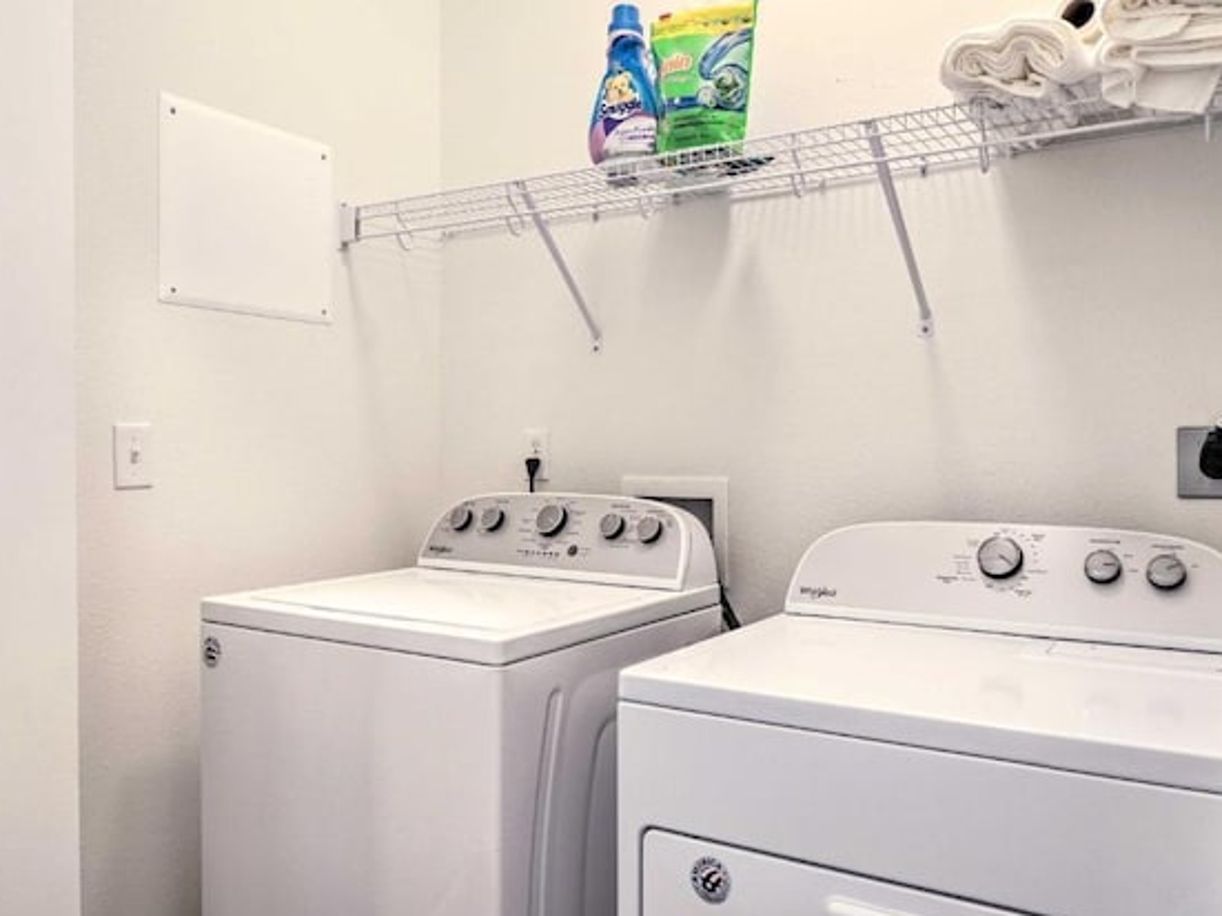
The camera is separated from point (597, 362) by 2.39 m.
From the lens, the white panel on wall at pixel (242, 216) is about 2.14 m away.
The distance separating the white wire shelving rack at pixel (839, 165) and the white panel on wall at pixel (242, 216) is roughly 0.99 m.
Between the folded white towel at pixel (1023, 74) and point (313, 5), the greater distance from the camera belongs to point (313, 5).
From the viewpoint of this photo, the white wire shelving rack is 2.07 m away.
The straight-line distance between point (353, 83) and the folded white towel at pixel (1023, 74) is 1.26 m.
